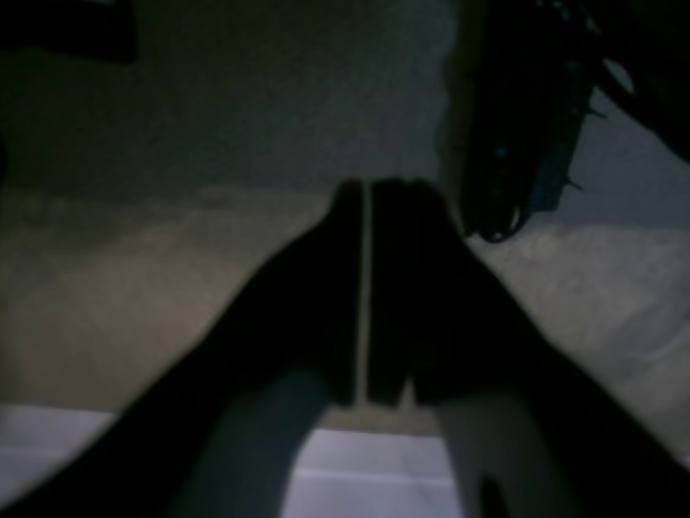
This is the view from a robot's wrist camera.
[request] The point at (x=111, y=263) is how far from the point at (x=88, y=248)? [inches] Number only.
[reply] 1.5
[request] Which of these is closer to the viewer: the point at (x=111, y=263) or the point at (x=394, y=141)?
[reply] point at (x=394, y=141)
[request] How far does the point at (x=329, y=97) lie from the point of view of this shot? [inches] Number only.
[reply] 24.4
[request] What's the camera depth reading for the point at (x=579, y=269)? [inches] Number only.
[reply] 28.2
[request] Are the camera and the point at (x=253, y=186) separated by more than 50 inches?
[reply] no
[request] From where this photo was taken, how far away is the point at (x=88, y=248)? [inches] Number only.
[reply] 32.2
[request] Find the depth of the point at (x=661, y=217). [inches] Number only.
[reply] 25.6
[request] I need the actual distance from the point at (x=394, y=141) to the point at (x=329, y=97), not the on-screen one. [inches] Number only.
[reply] 3.6
